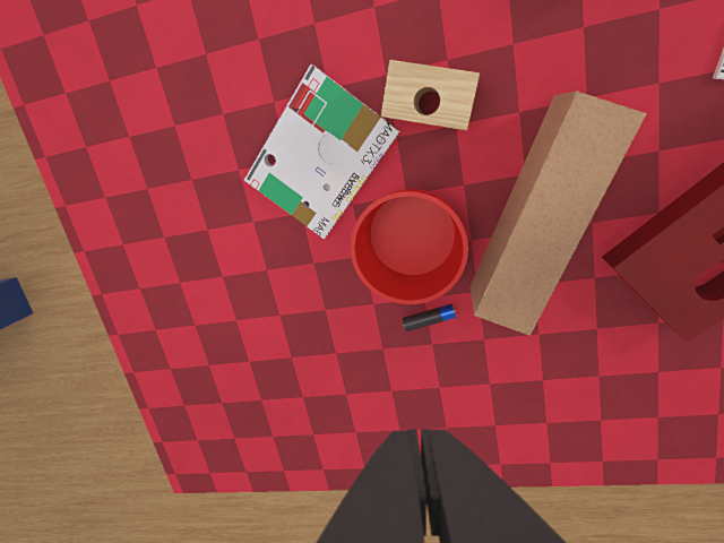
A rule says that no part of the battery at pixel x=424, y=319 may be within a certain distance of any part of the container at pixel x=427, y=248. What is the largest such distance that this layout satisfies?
3 centimetres
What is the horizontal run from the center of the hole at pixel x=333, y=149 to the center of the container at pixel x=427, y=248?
10 centimetres
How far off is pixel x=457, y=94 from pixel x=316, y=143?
13 centimetres
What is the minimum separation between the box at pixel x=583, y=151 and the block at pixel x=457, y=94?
6 centimetres
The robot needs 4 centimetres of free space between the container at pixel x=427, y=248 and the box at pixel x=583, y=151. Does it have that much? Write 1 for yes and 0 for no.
0
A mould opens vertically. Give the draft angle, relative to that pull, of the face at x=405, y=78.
90 degrees
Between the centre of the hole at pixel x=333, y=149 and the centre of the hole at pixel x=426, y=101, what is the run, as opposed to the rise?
9 centimetres
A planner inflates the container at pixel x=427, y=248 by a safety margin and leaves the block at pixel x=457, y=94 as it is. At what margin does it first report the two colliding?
5 centimetres
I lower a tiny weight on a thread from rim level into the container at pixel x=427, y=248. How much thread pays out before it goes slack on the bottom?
5 centimetres
